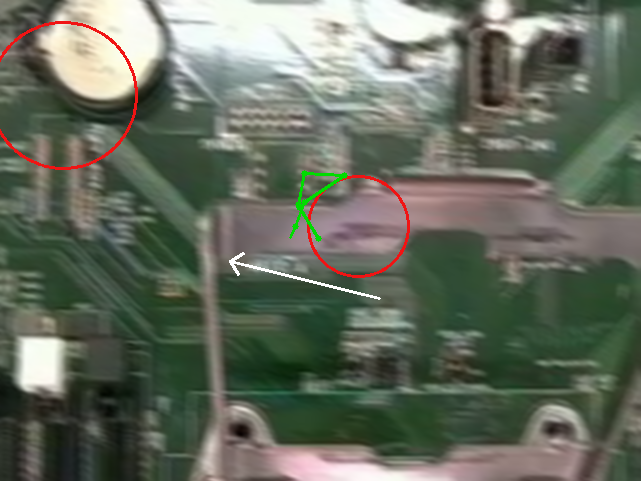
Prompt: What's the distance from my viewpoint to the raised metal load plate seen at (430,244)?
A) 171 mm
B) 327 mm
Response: A

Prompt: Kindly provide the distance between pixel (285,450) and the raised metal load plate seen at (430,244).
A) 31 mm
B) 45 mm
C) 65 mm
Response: B

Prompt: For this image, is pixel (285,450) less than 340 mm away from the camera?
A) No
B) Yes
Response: B

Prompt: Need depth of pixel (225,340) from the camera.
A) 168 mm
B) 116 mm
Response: A

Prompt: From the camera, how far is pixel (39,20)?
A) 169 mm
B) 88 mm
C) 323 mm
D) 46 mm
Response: A

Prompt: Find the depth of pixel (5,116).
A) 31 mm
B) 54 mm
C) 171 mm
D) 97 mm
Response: C

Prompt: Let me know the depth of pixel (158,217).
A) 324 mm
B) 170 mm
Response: B

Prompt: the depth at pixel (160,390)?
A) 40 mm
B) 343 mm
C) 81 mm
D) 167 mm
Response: D

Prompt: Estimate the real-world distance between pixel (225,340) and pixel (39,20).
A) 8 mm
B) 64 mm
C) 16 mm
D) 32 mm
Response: B

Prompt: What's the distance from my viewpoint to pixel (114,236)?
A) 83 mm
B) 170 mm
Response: B

